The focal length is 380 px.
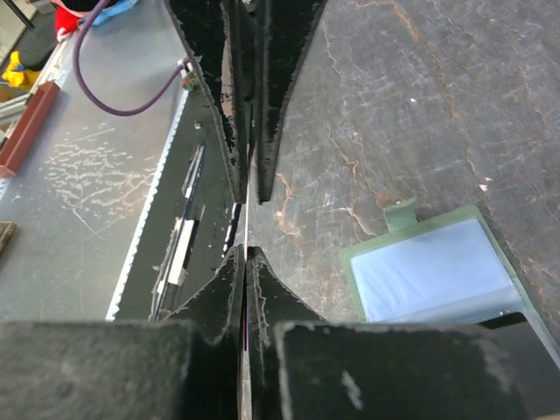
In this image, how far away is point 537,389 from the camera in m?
0.210

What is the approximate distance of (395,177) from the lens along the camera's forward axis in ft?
1.072

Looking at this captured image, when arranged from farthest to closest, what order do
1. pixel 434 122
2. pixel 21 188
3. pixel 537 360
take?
pixel 21 188 → pixel 434 122 → pixel 537 360

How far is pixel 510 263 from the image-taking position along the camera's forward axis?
262mm

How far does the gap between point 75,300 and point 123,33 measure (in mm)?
536

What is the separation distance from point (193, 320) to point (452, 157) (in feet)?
0.965

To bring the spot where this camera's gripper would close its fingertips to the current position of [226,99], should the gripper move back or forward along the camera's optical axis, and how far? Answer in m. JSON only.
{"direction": "back", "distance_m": 0.046}

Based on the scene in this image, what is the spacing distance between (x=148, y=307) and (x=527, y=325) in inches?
11.89

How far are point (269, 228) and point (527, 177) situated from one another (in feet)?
0.666

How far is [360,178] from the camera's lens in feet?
1.116

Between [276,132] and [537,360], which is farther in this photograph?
[537,360]

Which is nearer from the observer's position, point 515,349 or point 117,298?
point 515,349

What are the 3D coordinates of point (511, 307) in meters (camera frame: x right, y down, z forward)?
(0.141, 0.060, 0.241)

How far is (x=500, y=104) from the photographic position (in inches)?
12.68

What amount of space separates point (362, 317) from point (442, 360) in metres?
0.256

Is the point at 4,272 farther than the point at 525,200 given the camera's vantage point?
Yes

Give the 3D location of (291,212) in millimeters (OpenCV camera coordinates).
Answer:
(10, 2, 351)

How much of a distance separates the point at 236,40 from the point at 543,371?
0.233 m

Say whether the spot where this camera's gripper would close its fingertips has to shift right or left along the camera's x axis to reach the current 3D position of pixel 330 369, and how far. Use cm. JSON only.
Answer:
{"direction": "right", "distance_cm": 1.8}

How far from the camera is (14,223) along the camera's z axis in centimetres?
51.7

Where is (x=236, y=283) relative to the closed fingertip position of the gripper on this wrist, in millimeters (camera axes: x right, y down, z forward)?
(2, 3, -48)

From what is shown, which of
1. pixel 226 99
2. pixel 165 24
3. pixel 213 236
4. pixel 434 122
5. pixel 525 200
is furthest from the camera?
pixel 165 24

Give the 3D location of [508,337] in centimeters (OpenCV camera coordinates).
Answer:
(13.2, 7.4, 22.9)

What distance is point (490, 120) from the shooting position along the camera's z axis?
0.319 metres

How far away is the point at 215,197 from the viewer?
1.304 ft

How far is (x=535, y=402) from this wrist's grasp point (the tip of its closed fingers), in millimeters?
178

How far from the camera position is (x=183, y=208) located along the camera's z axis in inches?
15.87
